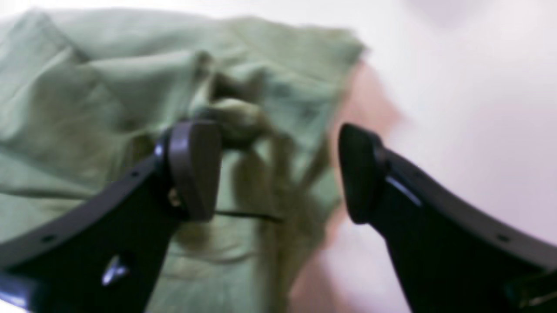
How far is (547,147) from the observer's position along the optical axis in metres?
0.15

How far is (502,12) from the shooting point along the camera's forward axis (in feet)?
0.50

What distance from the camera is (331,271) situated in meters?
0.15

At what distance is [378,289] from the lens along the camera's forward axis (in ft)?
0.50

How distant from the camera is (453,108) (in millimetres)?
151

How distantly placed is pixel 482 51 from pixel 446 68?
0.03 metres

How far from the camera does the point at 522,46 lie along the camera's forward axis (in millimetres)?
152

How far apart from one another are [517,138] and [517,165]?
1.8cm

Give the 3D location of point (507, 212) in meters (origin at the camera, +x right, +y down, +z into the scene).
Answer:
(0.147, 0.036, 0.151)

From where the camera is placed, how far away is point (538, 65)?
153 millimetres

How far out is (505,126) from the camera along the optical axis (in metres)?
0.15

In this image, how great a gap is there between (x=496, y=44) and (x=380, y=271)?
164mm

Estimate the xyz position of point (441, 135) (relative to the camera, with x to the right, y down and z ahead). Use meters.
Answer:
(0.103, -0.014, 0.151)

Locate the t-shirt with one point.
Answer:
[87, 108]

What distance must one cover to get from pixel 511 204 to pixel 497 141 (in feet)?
0.14
